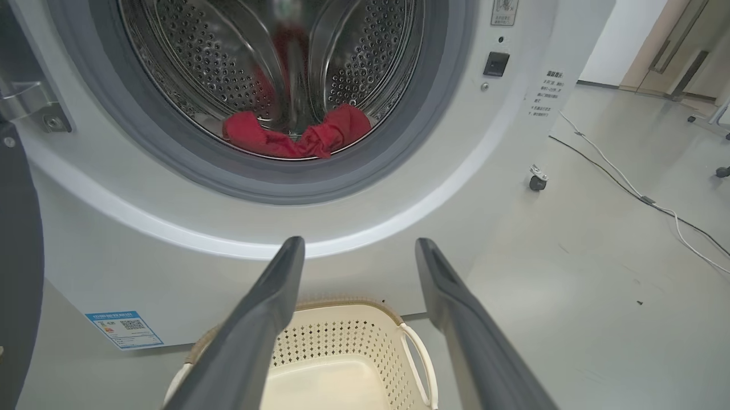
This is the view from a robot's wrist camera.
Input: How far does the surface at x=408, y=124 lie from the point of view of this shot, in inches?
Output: 11.1 inches
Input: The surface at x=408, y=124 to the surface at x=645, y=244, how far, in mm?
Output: 1039 millimeters
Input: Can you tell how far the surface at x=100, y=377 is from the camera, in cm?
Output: 40.4 centimeters
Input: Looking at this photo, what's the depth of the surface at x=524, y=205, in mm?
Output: 935 millimeters
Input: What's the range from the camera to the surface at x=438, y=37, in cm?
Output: 23.9 centimeters
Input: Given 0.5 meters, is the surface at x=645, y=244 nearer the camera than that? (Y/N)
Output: N
